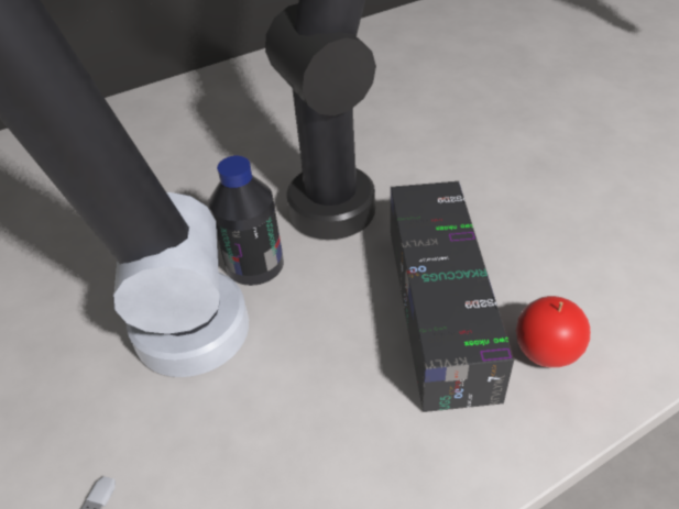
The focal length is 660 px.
closest to lens, the plug at column 98, row 496 or the bottle at column 245, row 223 = plug
closest to lens, the surface at column 319, row 228 or the surface at column 547, row 342 = surface at column 547, row 342
closest to lens, the surface at column 218, row 360 or the surface at column 157, row 259 = surface at column 157, row 259
estimated depth of the box at column 448, row 299 (meters) = 0.559
